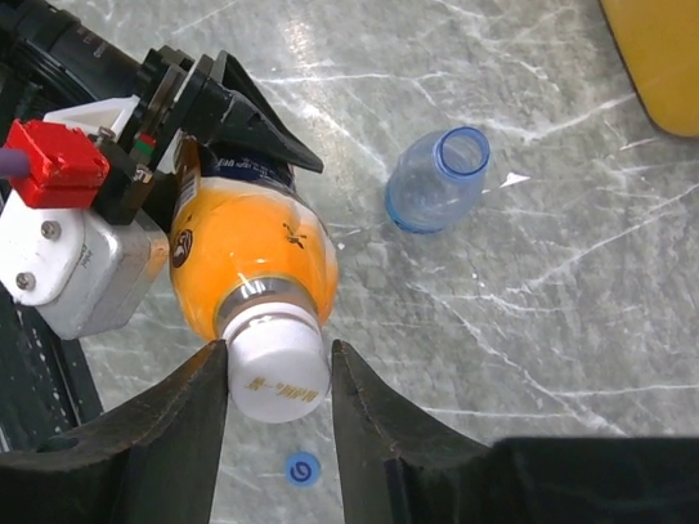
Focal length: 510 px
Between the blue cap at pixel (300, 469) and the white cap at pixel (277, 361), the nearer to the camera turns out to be the white cap.
